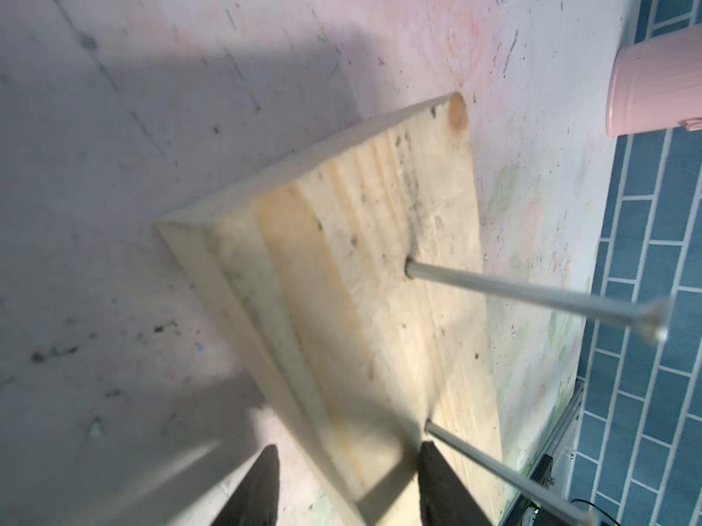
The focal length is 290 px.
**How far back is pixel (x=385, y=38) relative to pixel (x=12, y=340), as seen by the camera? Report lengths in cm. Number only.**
5.8

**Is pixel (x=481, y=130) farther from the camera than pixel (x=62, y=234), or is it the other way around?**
pixel (x=481, y=130)

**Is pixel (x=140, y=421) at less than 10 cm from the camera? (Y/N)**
Y

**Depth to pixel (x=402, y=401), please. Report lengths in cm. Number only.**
7.9

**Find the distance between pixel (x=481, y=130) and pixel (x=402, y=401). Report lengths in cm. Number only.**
15.4

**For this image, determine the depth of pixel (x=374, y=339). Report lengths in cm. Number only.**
7.1

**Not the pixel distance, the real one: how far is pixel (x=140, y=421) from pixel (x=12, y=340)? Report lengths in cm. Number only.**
3.1

